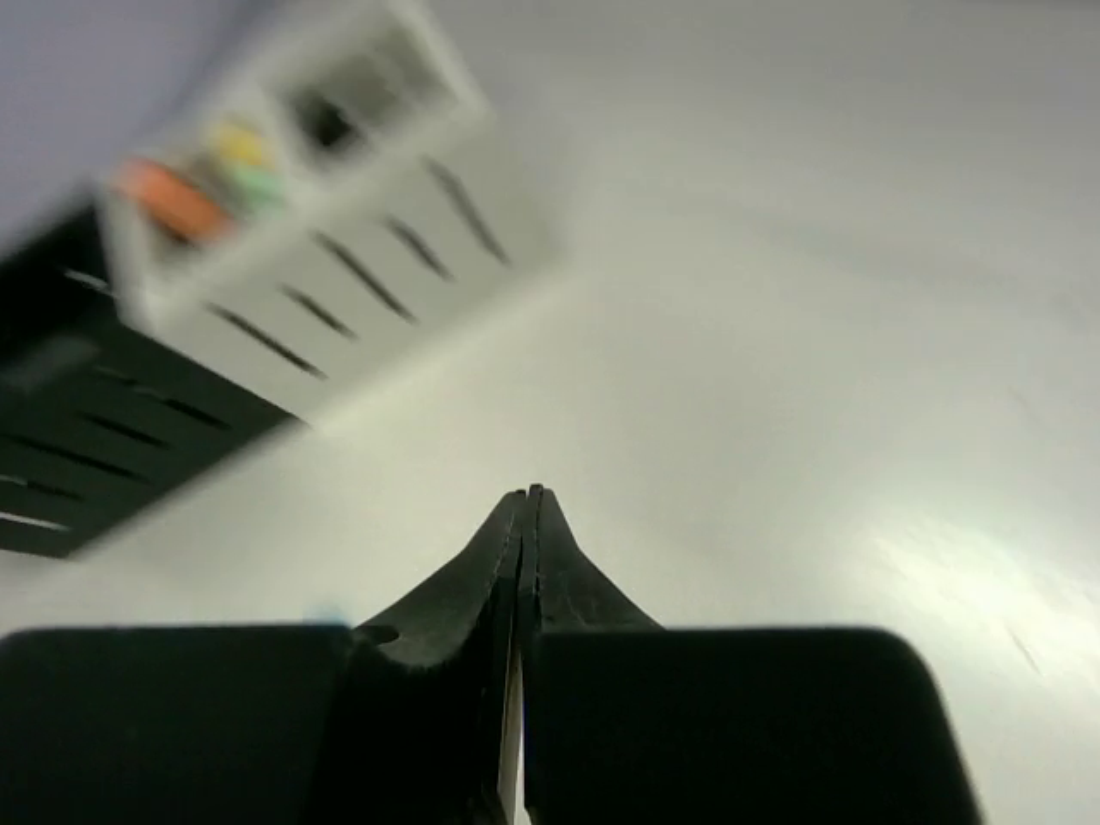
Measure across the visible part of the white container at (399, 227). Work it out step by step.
Physical size ≈ 18.9 cm
Edges: (137, 329), (485, 105)
Size in pixels = sqrt((485 - 137)^2 + (329 - 105)^2) = 414 px
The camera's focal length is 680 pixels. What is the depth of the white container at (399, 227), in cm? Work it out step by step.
Depth = focal length * physical size / size in pixels = 680 * 18.9 / 414 = 31.0 cm
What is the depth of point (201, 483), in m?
0.429
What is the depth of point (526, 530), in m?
0.117
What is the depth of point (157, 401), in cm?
35.2
